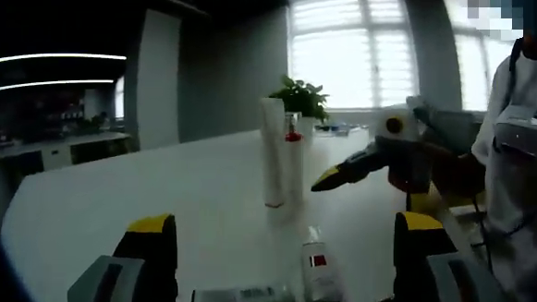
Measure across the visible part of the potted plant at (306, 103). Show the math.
True size ~ 34.8 cm
Edge pixels: (282, 79), (323, 120)
Size in pixels = sqrt((323 - 282)**2 + (120 - 79)**2) = 58 px
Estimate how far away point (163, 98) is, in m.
2.455
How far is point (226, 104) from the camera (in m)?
2.991
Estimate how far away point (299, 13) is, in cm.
252.8
